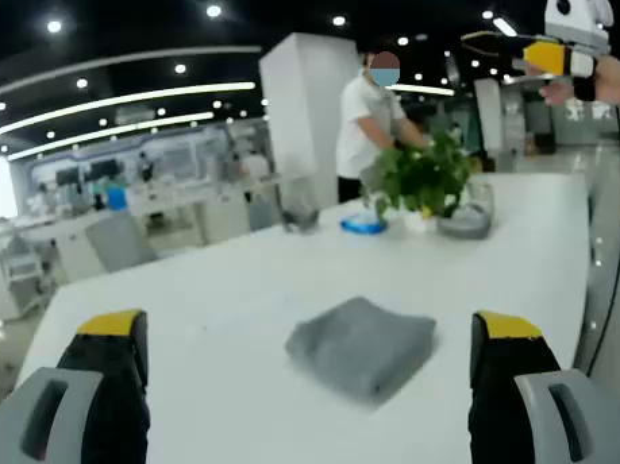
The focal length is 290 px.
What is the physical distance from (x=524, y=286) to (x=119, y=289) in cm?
115.2

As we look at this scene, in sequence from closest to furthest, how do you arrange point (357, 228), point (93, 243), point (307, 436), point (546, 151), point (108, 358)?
point (108, 358)
point (307, 436)
point (357, 228)
point (93, 243)
point (546, 151)

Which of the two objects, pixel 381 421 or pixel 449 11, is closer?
pixel 381 421

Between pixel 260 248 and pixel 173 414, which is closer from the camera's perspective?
pixel 173 414

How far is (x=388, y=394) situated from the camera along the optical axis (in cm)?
34.5

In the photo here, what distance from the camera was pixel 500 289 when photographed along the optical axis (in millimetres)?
498

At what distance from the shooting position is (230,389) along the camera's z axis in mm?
398

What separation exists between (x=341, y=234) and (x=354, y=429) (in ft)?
2.669

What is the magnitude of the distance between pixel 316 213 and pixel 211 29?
10.324 ft

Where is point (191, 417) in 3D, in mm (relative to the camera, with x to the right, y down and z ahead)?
(-171, 283, 334)

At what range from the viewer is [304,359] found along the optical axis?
43.1cm

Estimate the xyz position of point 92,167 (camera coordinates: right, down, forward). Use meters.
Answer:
(-4.106, -1.065, 4.177)

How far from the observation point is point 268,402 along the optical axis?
0.364 metres

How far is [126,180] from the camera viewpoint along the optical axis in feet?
14.725

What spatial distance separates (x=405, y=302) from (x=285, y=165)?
298.7 cm

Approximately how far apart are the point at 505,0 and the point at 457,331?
4420 mm

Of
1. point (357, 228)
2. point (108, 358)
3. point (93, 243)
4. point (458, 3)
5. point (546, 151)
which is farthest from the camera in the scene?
point (546, 151)

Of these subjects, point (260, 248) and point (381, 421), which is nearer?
point (381, 421)

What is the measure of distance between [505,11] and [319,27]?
2.862m

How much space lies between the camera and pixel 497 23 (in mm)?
2800

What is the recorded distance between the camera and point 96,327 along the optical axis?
81mm

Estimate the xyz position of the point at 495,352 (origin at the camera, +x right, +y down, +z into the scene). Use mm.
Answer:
(63, 44, 78)

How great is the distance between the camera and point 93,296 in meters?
0.761
